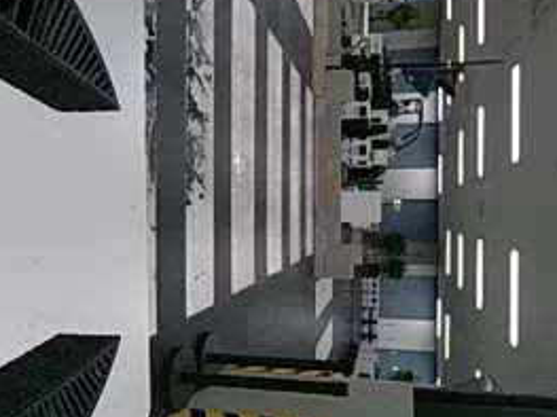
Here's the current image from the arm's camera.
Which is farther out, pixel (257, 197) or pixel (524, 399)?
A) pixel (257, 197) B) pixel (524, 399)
A
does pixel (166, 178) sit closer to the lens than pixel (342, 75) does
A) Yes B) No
A
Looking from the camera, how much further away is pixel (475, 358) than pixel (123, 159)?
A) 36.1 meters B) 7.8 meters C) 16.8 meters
B
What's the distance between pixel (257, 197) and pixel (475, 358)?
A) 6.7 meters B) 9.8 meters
A
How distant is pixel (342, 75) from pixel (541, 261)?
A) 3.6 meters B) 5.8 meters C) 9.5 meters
A
